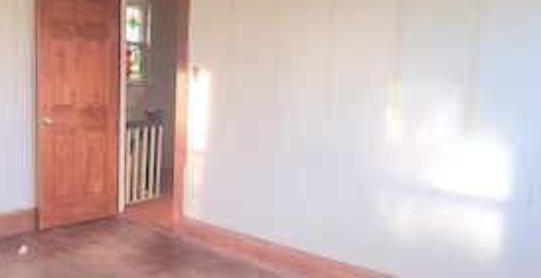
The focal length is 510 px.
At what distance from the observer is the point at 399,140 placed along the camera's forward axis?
10.9ft

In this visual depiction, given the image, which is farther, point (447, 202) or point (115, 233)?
point (115, 233)

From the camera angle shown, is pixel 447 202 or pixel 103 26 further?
pixel 103 26

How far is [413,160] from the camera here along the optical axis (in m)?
3.31

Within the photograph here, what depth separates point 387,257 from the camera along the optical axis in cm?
345

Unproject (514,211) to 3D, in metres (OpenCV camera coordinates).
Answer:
(1.21, 0.35, 3.08)

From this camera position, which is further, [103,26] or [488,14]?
[103,26]

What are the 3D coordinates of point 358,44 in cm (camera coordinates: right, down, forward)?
(52, -61, 337)

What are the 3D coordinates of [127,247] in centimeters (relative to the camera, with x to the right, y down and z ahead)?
(-115, 86, 396)

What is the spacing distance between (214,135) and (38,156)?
1511 millimetres

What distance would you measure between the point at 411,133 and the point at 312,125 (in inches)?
24.2

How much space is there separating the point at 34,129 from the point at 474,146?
3228mm

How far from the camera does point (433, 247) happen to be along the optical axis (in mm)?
3311

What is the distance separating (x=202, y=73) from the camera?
4.00m

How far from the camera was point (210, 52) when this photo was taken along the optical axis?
3.94 metres

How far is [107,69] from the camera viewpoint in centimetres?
442

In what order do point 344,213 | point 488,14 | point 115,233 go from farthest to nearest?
point 115,233, point 344,213, point 488,14

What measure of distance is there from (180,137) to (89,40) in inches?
47.6

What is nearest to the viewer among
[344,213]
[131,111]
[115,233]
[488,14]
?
[488,14]

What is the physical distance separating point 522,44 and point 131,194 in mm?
3710

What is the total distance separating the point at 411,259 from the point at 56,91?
9.51 ft

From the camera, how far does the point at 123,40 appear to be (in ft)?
14.7

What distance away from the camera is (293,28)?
357 centimetres
